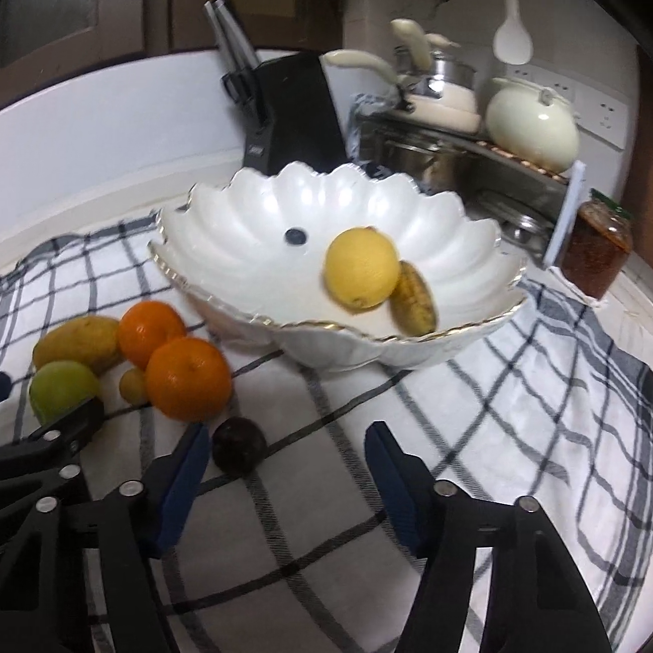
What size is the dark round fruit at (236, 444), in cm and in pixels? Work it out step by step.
True span ≈ 2.7 cm
Edges: (218, 426), (257, 466)
Span in the image = √((257 − 218)² + (466 − 426)²) = 56 px
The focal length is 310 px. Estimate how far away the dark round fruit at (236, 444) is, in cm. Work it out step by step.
Depth = focal length × true span ÷ span in the image = 310 × 2.7 ÷ 56 = 14.9 cm
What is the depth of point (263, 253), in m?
0.283
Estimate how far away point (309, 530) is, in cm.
12.8
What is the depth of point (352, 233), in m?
0.205
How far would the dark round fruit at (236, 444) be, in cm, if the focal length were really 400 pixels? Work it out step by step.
Depth = focal length × true span ÷ span in the image = 400 × 2.7 ÷ 56 = 19.3 cm
